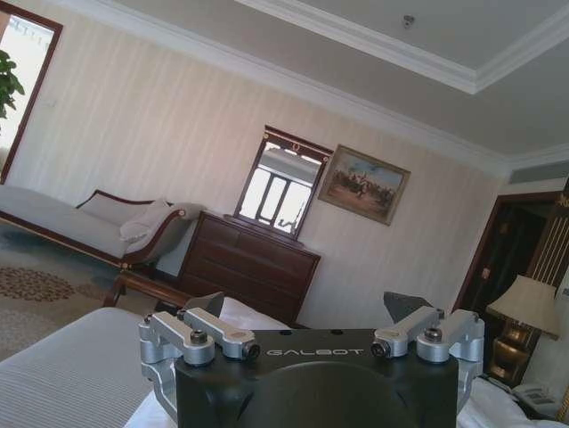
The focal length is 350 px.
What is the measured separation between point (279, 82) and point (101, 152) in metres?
1.97

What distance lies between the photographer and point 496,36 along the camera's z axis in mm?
2170

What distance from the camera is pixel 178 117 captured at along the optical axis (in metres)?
3.64

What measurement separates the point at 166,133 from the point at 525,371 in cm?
372.0

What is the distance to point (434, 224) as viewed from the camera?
3.67m

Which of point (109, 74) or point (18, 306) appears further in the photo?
point (109, 74)

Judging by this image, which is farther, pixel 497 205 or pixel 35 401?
pixel 497 205

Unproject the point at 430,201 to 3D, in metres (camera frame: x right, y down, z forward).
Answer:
(1.528, -0.126, 3.671)

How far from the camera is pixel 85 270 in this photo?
3.09m

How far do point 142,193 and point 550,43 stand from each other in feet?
11.39

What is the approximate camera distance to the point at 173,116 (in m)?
3.64

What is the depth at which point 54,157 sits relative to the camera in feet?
11.87

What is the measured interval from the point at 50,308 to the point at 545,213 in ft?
13.08

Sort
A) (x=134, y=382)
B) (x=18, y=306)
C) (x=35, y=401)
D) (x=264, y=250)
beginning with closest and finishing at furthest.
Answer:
(x=35, y=401)
(x=134, y=382)
(x=18, y=306)
(x=264, y=250)

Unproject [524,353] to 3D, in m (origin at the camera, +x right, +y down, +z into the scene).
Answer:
(1.599, 0.932, 2.312)

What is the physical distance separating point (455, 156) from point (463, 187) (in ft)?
1.11

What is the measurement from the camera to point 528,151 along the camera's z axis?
10.826ft

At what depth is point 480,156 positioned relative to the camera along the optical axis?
3664mm

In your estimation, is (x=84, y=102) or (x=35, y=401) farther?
(x=84, y=102)

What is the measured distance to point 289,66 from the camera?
11.332 ft

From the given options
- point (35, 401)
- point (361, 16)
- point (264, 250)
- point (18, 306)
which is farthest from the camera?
point (264, 250)

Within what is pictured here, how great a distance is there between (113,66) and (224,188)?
1.70 meters

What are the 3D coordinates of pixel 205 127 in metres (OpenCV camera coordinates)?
(-0.822, -0.899, 3.645)
